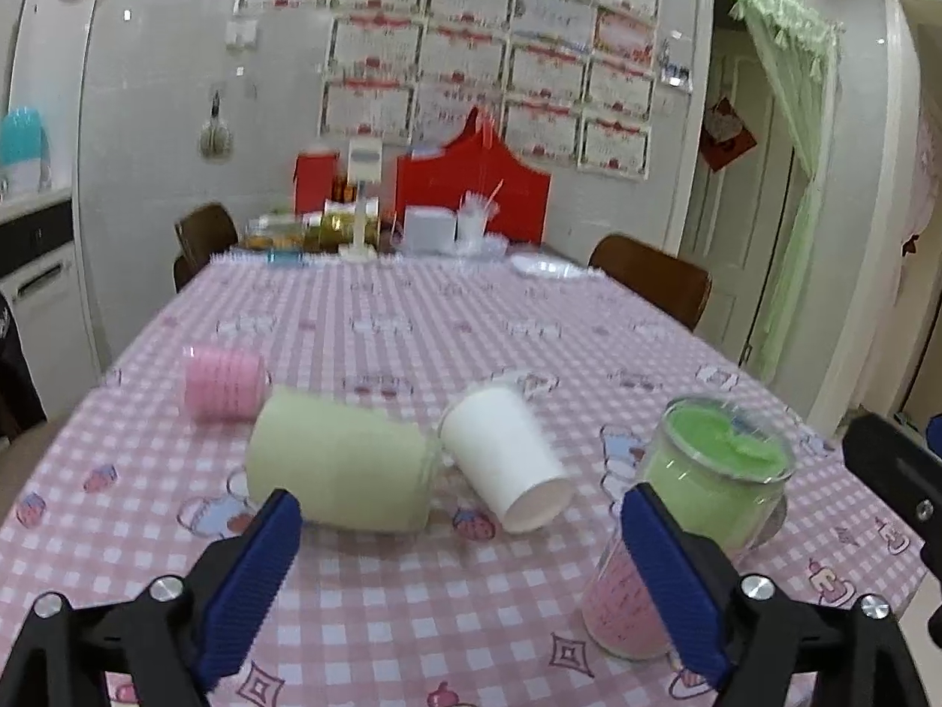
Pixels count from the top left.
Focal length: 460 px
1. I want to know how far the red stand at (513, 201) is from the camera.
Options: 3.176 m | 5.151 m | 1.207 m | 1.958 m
1.207 m
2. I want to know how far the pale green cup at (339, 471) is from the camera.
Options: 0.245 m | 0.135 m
0.245 m
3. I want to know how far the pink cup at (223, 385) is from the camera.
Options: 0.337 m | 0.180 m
0.337 m
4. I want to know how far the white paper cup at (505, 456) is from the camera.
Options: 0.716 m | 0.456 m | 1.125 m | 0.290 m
0.290 m
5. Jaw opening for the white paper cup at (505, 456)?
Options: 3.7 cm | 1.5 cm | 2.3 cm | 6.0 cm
6.0 cm
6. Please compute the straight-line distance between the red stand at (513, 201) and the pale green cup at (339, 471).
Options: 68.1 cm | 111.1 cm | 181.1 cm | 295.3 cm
111.1 cm
